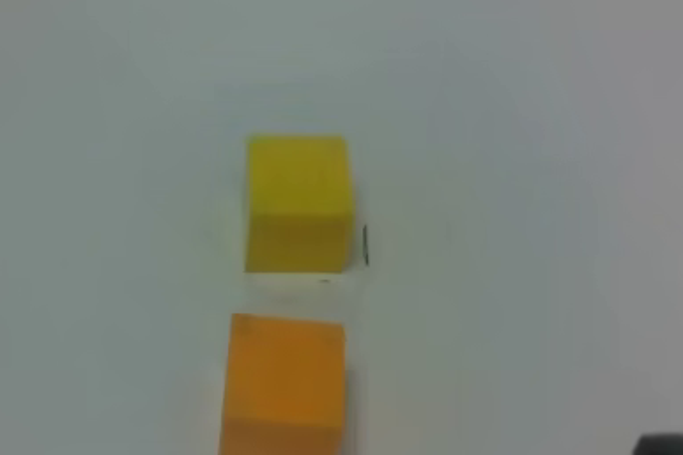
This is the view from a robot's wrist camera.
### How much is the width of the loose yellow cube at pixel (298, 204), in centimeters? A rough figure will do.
Approximately 4 cm

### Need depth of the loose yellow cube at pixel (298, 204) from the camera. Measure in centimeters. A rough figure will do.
Approximately 40 cm

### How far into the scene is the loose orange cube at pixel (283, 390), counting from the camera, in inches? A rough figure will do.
Approximately 14 in

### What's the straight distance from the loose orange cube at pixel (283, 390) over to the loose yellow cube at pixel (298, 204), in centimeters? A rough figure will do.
Approximately 8 cm

